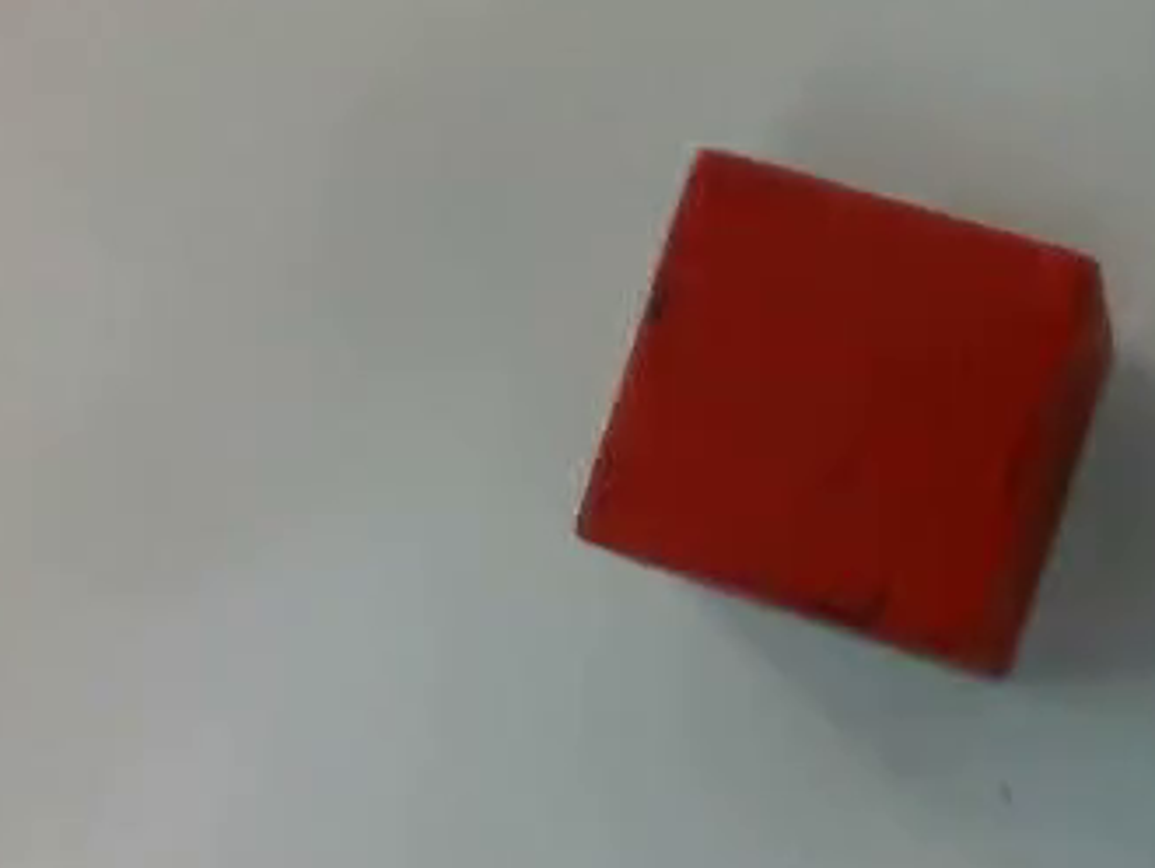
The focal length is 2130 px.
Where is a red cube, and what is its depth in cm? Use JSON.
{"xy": [859, 383], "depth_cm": 23.6}
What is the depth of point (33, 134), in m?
0.308
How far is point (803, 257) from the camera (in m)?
0.238
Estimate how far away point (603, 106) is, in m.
0.296
